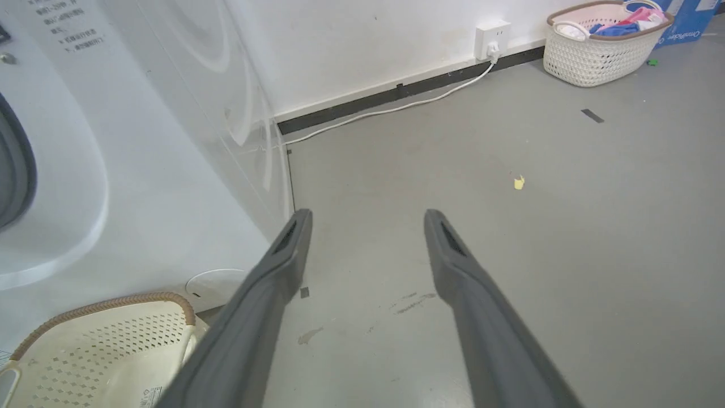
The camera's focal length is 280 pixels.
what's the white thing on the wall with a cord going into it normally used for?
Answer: supplying electrical power
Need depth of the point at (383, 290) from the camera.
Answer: It's about 19.9 inches away.
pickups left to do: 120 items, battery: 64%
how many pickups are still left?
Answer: 120 items
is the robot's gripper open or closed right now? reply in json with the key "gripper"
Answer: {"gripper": "open"}
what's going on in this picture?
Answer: a pair of grey jaws points out over a grey floor, with a white machine and a cream basket on the left and another basket of colourful stuff by the far wall.
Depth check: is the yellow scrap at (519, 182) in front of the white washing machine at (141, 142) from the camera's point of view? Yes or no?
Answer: No
